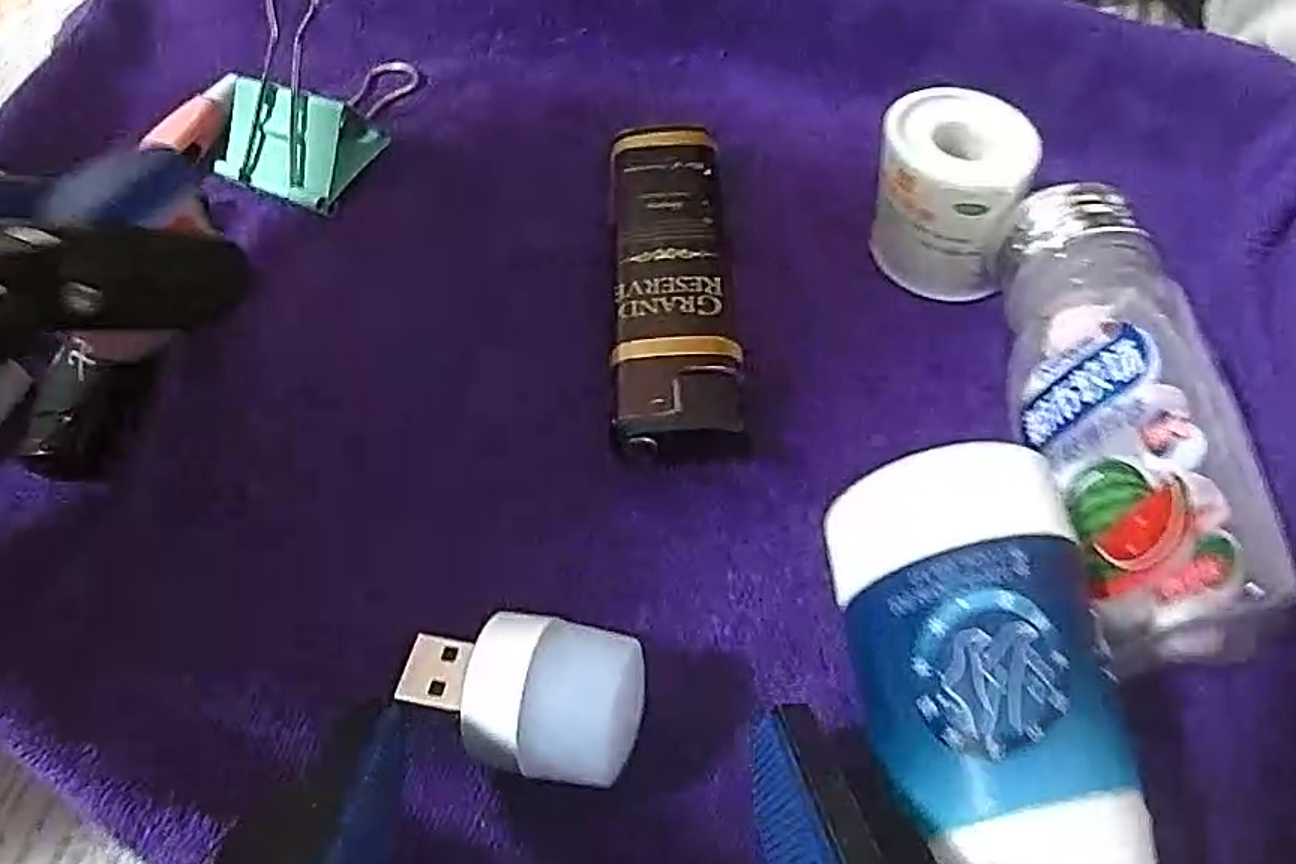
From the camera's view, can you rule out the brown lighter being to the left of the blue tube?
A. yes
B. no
B

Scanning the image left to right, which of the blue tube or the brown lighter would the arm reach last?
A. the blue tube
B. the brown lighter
A

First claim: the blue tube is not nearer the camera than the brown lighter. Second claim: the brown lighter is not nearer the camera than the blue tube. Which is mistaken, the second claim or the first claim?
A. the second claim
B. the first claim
B

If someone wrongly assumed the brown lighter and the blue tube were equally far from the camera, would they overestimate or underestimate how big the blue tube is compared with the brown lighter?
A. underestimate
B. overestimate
B

